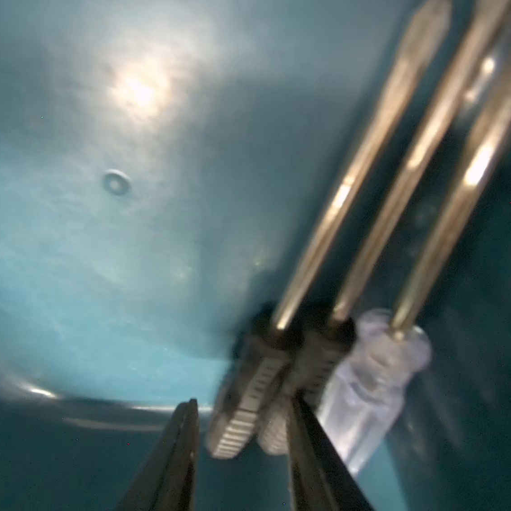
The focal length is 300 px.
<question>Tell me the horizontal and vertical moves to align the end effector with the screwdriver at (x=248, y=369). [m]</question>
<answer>0.001 metres to the right and 0.011 metres up.</answer>
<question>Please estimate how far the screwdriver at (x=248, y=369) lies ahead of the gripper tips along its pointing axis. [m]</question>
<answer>0.008 metres.</answer>
